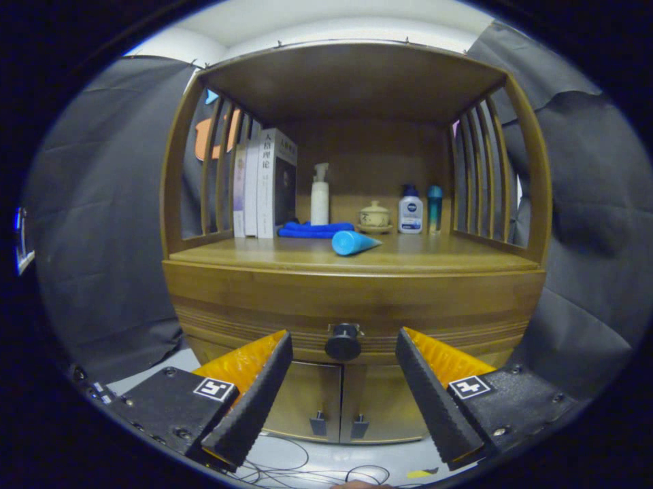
Q1. If I drew a straight line from the small lidded pot at <374, 216> to the surface at <415, 130>, how long would it be? [m] Round it.
A1. 0.34

Q2. please estimate depth for the folded blue cloth at <314, 229>
[m] Round it.
A2. 0.53

Q3. From the white pump bottle at <319, 193>, how far is the folded blue cloth at <314, 229>? [m] Round it.
A3. 0.12

Q4. For this image, determine the depth of the white pump bottle at <319, 193>. [m] Round it.
A4. 0.57

